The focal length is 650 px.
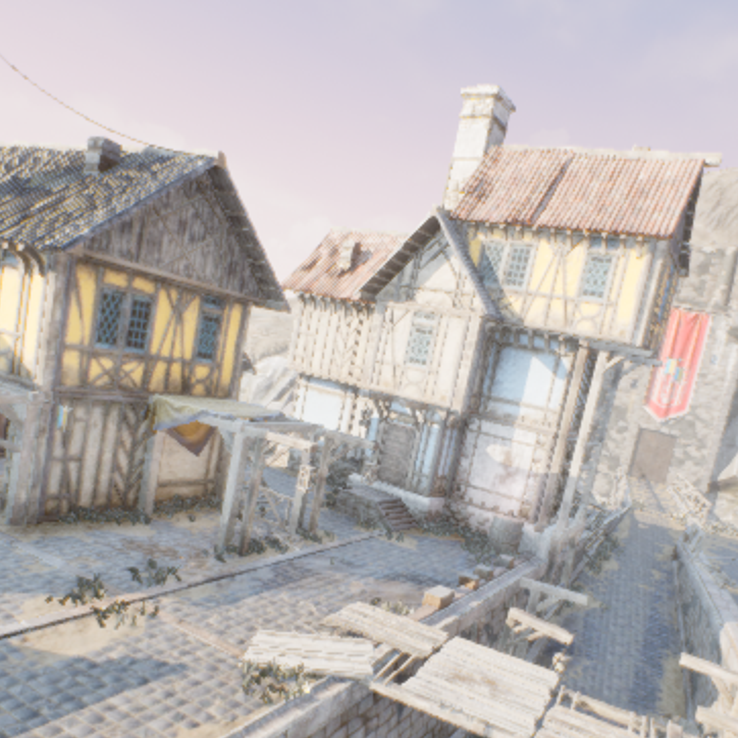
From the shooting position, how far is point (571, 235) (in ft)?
64.2

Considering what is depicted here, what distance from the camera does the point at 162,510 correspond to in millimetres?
16998

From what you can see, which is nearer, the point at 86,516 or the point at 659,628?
the point at 86,516

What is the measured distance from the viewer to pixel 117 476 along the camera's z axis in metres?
16.2

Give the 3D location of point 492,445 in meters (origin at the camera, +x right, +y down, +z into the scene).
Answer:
(4.07, 2.57, 21.00)

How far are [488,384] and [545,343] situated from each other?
2.27 m

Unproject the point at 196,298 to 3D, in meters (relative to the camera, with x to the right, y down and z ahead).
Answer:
(-4.38, -1.69, 17.46)

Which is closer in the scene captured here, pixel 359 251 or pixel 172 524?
pixel 172 524

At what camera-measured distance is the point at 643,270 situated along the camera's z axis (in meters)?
18.7

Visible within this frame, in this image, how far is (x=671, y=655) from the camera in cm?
2005

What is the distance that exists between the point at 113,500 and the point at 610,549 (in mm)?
21173

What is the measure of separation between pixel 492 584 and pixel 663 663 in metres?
8.32

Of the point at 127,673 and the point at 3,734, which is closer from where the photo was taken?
the point at 3,734

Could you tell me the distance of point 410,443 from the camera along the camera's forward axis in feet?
70.7

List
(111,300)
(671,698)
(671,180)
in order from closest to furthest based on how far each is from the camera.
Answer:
1. (111,300)
2. (671,698)
3. (671,180)

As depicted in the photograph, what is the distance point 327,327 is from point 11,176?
11158mm

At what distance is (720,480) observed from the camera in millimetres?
48475

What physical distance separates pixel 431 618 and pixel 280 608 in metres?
3.11

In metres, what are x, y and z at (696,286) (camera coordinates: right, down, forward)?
(27.65, -6.71, 54.85)

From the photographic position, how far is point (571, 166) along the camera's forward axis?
21.6m

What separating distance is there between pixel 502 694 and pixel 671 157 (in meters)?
17.3

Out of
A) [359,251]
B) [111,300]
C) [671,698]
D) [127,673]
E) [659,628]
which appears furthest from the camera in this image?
[359,251]

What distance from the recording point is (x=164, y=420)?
1611 cm
